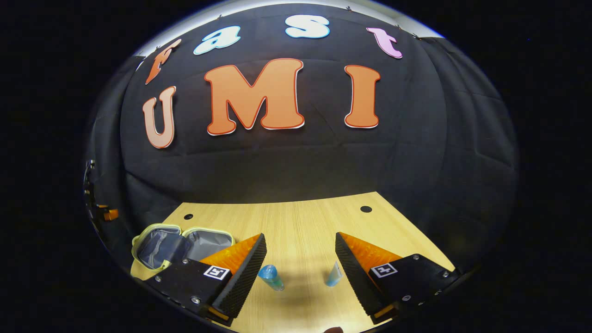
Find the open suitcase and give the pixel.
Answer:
[180,245]

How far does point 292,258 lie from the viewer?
383 millimetres

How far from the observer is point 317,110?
499 mm

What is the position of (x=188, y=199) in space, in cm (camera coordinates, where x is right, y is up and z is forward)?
(-59.8, -18.1, 64.8)

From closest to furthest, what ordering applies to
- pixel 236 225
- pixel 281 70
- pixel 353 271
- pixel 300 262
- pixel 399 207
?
pixel 353 271 → pixel 300 262 → pixel 281 70 → pixel 236 225 → pixel 399 207

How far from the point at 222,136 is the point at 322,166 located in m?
0.425

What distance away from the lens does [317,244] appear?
434 mm

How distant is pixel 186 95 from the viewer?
398 mm

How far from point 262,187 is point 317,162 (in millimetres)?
267

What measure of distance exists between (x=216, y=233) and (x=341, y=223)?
1.511ft

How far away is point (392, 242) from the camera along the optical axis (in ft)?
1.242

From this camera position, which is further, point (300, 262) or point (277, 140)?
point (277, 140)

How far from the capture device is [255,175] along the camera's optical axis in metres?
0.611

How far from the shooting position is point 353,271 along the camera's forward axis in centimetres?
8.1

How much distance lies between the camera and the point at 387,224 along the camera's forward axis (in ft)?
1.557

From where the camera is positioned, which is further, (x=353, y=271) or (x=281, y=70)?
(x=281, y=70)

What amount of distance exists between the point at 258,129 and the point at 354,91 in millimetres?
406

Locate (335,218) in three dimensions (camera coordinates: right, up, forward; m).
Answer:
(0.158, -0.220, 0.561)
